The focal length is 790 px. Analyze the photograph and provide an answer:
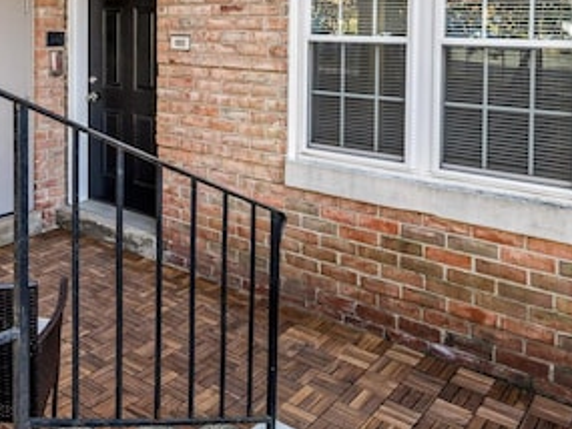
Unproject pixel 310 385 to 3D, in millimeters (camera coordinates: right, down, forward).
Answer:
(102, 806, 3805)

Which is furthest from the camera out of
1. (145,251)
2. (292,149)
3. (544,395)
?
(145,251)

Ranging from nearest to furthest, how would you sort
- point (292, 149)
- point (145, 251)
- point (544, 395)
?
point (544, 395)
point (292, 149)
point (145, 251)

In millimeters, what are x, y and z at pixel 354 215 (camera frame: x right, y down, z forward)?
(363, 3, 4475)

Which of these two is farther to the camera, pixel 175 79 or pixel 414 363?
pixel 175 79

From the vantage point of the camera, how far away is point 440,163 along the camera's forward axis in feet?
13.7

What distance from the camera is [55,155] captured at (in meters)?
6.10

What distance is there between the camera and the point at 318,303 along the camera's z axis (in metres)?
4.68

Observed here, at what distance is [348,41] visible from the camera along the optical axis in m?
4.44

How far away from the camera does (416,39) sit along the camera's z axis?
4.15 metres

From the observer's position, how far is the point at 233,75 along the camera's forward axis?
16.0ft

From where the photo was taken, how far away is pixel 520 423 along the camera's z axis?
365 centimetres

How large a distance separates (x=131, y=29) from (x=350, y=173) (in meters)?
2.28

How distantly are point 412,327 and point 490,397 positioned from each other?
0.59 meters

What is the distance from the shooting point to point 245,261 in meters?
4.96

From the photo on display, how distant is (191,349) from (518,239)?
73.9 inches

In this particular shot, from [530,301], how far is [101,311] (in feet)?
7.42

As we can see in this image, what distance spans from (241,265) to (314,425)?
1697 millimetres

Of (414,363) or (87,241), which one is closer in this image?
(414,363)

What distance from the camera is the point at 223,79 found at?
4.93 m

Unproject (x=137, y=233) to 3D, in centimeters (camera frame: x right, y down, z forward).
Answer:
(-108, 14, 563)

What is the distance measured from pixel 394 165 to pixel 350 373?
1132 mm

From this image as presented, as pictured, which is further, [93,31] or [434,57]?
[93,31]
